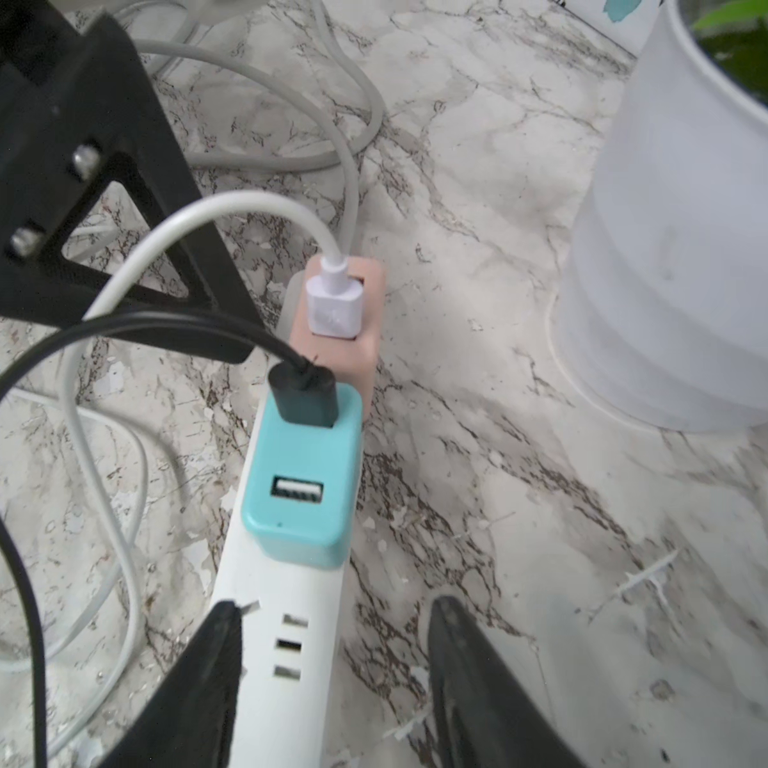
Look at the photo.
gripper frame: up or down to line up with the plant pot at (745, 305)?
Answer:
up
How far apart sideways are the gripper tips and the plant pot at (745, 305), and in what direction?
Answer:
10.9 cm to the right
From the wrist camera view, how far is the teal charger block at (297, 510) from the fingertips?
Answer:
approx. 2.4 cm
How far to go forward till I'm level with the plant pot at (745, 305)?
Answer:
approx. 4.7 cm
